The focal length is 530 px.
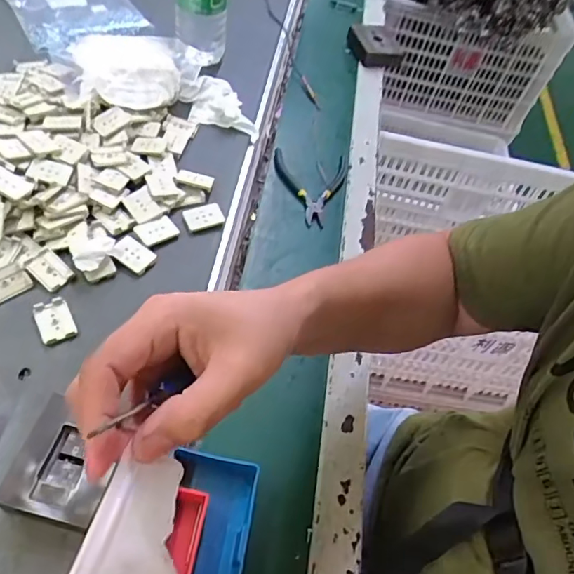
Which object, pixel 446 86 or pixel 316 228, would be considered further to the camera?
pixel 446 86

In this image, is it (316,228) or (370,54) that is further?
(370,54)

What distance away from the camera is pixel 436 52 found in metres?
1.486

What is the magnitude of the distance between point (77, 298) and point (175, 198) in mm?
142

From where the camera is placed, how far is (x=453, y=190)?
104.3cm

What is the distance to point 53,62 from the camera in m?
0.611

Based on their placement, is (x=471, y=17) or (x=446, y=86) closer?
(x=471, y=17)

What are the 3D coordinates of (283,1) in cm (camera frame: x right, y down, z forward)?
(-0.7, -53.6, 98.9)

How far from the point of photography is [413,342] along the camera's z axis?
16.68 inches

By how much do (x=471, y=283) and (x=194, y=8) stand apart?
1.518 feet

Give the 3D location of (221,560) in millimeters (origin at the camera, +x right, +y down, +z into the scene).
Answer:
(-48, 199, 384)

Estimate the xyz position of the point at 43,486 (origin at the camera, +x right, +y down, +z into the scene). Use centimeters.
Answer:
(-16.3, 13.3, 35.2)

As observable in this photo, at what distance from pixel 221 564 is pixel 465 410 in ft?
2.357

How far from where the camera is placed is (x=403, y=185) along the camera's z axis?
3.400ft

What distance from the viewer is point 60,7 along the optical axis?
2.284ft

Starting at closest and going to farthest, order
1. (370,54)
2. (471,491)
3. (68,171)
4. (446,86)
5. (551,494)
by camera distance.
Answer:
(551,494), (471,491), (68,171), (370,54), (446,86)

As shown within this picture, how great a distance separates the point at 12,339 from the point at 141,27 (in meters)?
0.474

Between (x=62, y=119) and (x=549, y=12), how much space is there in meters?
1.383

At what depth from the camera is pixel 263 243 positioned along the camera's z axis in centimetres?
57.6

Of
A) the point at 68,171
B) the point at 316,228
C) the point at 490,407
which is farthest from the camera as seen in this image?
the point at 490,407

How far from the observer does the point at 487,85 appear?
1.549 m

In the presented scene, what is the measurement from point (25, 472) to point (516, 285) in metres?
0.362

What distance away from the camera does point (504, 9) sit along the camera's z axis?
4.526 ft
